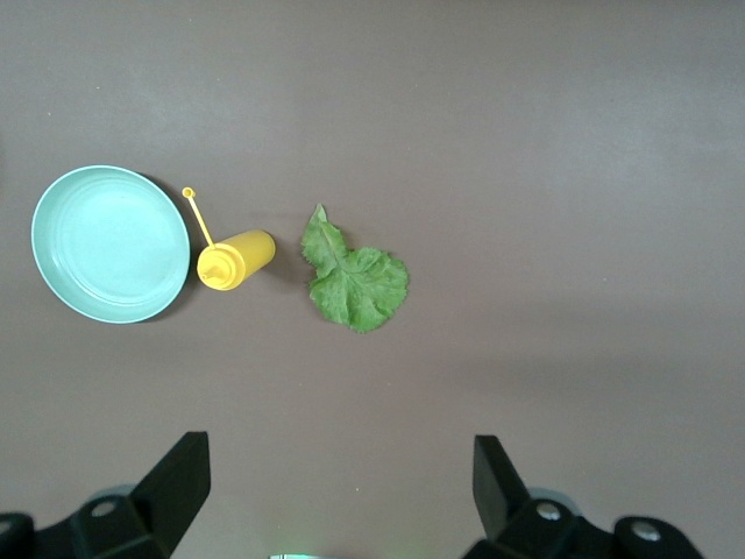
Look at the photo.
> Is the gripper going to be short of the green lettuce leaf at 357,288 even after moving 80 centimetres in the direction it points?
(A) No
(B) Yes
A
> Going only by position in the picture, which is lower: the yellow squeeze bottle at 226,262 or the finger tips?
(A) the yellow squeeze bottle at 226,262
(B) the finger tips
B
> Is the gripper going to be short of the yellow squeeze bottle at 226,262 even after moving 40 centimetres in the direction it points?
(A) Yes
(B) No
B
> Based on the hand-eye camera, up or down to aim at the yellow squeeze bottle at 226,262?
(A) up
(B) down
A
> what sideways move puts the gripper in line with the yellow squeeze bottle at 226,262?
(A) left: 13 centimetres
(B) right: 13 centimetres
A
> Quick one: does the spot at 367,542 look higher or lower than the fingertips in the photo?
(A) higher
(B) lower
B
